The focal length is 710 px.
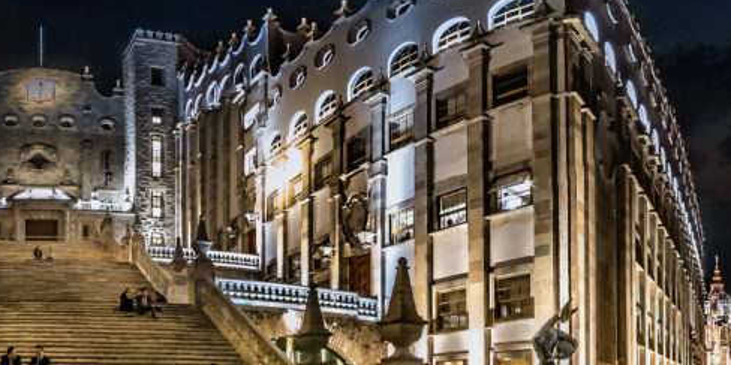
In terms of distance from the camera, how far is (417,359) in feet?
39.1

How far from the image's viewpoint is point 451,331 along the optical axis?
26919 millimetres

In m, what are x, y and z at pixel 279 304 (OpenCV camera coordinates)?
(-3.08, 4.37, 25.11)

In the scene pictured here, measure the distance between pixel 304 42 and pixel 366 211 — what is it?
14.2m

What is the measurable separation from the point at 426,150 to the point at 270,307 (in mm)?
9062

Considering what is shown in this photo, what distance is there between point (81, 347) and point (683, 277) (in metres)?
43.4

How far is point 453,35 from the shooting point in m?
30.7

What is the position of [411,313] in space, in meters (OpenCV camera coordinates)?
(0.79, 2.30, 12.54)

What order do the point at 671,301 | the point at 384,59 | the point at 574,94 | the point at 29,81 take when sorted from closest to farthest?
1. the point at 574,94
2. the point at 384,59
3. the point at 671,301
4. the point at 29,81

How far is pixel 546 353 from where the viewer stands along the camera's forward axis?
1597 centimetres

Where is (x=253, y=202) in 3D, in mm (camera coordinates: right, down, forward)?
(-6496, 1154, 41097)

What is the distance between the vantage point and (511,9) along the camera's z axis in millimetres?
29034

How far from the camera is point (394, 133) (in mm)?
31456

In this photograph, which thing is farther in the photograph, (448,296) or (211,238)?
(211,238)

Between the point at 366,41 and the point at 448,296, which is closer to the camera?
the point at 448,296

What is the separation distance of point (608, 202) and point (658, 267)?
10953mm

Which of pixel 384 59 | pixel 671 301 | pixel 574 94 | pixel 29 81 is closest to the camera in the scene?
pixel 574 94

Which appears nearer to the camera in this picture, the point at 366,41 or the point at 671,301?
the point at 366,41

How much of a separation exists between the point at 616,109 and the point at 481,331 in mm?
12148

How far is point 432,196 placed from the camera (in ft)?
94.6

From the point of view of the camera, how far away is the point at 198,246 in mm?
27017

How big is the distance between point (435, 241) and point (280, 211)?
1157 centimetres

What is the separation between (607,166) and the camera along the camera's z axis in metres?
30.1
